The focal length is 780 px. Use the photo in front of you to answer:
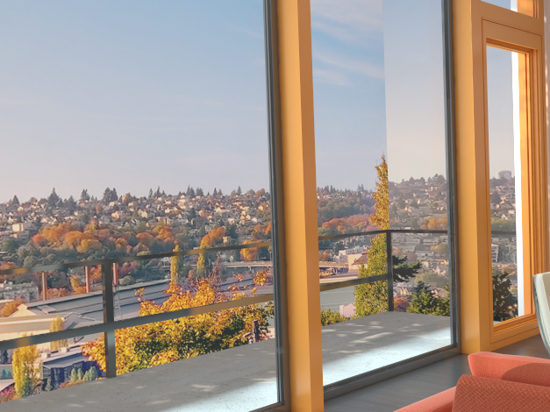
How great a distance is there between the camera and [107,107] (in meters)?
3.83

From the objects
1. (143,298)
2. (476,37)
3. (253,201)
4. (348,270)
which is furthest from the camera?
(476,37)

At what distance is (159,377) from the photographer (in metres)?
4.02

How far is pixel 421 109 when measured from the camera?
5.74m

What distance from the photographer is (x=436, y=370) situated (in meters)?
5.53

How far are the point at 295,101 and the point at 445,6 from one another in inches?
81.9

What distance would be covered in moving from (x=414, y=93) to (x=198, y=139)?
209 cm

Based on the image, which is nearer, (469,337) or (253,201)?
(253,201)

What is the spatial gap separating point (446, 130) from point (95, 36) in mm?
3107

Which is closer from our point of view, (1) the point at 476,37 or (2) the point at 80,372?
(2) the point at 80,372

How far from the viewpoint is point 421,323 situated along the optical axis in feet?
18.7

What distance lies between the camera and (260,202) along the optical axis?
4.55 metres

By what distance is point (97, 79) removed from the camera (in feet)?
12.4

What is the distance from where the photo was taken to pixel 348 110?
16.8ft

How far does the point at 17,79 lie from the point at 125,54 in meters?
0.59

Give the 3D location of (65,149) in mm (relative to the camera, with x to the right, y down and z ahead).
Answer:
(-964, -261, 3663)

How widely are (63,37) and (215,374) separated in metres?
1.93

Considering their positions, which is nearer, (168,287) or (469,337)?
(168,287)

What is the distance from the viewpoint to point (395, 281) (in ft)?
18.0

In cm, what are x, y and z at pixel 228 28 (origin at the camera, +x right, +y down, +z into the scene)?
(-26, -99, 439)

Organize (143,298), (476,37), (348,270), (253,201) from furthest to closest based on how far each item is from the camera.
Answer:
(476,37)
(348,270)
(253,201)
(143,298)

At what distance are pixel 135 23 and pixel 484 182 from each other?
10.5 feet

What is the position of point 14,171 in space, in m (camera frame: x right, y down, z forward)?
(-1.14, -0.15, 3.49)
